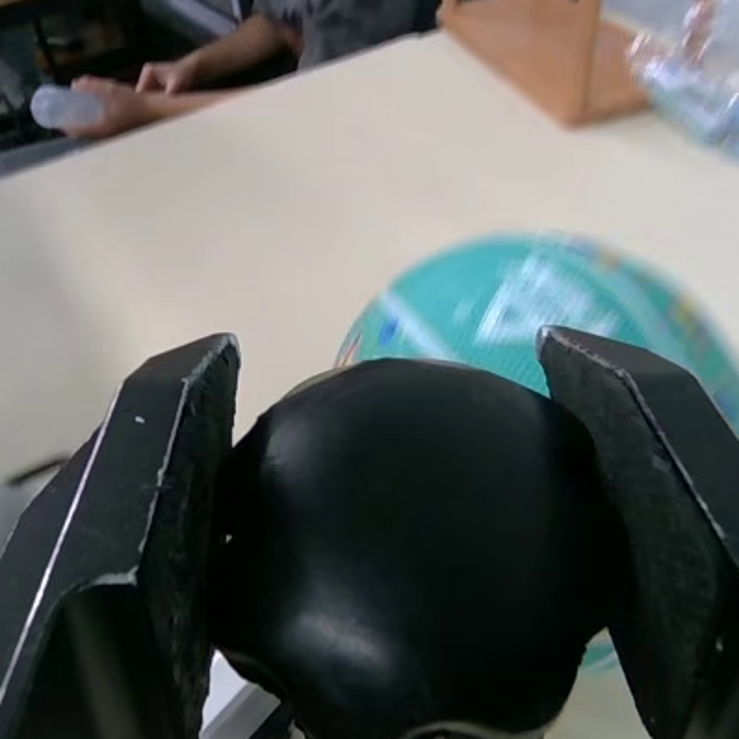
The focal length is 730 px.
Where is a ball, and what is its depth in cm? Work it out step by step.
Position in the image: (522, 292)
Edge pixels: (388, 287), (733, 352)
Apparent size = √((733 − 388)² + (352 − 287)²) = 351 px
Real size ≈ 13.5 cm
Depth = focal length × real size ÷ apparent size = 730 × 13.5 ÷ 351 = 28.1 cm
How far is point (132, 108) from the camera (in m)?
1.156
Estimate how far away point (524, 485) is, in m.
0.074
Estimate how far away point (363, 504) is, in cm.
7.3
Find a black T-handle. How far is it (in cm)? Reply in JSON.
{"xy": [420, 557], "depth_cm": 6.9}
